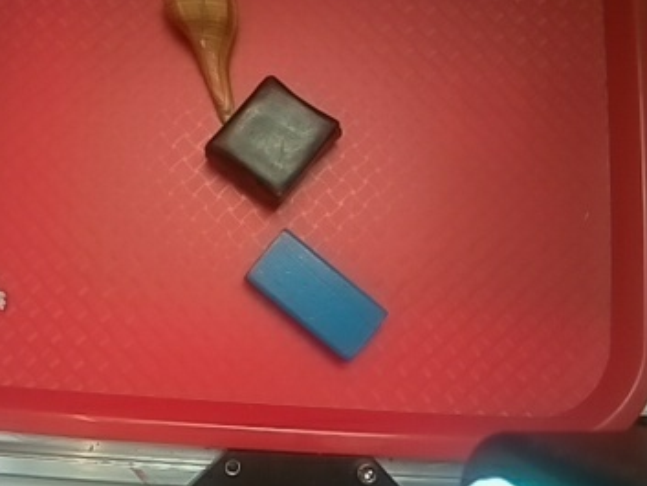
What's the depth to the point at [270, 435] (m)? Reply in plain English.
Along the camera's viewing axis, the point at [270, 435] is 0.272 meters out.
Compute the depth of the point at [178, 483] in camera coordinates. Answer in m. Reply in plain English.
The depth of the point at [178, 483] is 0.275 meters.
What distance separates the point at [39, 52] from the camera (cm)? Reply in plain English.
From the lens, the point at [39, 52] is about 28.9 centimeters away.
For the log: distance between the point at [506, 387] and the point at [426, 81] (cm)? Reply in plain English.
Straight-line distance, the point at [506, 387] to the point at [426, 81]: 15.5 centimeters.
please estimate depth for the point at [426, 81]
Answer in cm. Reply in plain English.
The point at [426, 81] is at a depth of 31.7 centimeters.
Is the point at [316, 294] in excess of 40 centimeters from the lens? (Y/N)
N.
